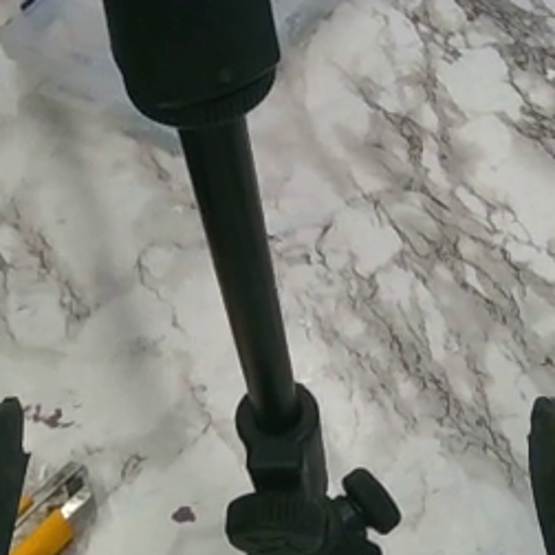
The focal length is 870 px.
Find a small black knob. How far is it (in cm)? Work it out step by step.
Position in the image: (379, 514)
Endpoints: (354, 472), (391, 530)
Apparent size = √((391 − 354)² + (530 − 472)²) = 69 px
Physical size ≈ 2.1 cm
Distance = focal length × physical size / apparent size = 870 × 2.1 / 69 = 26.5 cm
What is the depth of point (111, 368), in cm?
40.2
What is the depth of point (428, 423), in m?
0.37
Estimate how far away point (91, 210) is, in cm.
46.2
